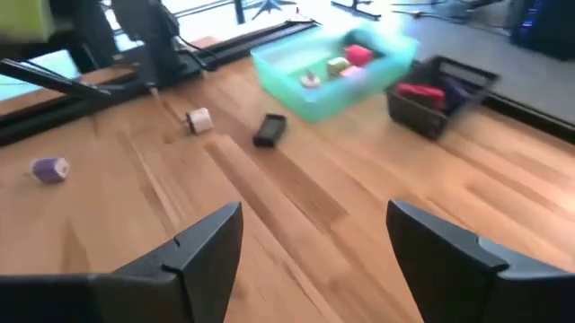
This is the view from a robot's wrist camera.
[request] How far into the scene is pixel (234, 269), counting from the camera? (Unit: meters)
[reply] Its depth is about 0.094 meters.
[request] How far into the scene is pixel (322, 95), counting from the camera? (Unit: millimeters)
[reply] Close to 441 millimeters.
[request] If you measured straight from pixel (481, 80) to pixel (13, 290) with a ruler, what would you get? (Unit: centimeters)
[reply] Just about 55.9 centimeters.
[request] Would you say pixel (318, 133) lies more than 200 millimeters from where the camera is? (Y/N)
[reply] Y
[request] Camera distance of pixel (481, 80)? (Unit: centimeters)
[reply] Estimated at 45.9 centimeters.
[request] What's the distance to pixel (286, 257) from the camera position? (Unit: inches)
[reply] Somewhere near 12.4 inches.
